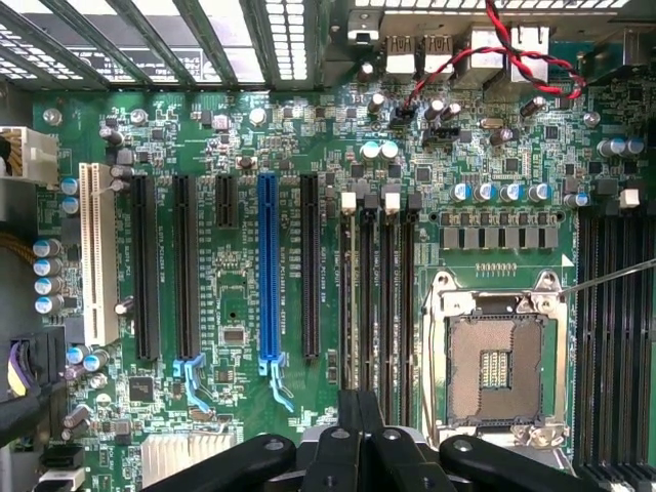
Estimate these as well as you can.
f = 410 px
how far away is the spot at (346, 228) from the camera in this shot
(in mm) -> 199 millimetres
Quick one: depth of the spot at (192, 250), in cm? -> 20.3 centimetres
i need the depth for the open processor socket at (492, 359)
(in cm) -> 21.1 centimetres
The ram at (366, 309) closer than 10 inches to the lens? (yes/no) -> Yes
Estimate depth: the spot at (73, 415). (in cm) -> 19.9 centimetres
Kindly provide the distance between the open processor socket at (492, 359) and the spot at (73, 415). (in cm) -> 21.5 centimetres
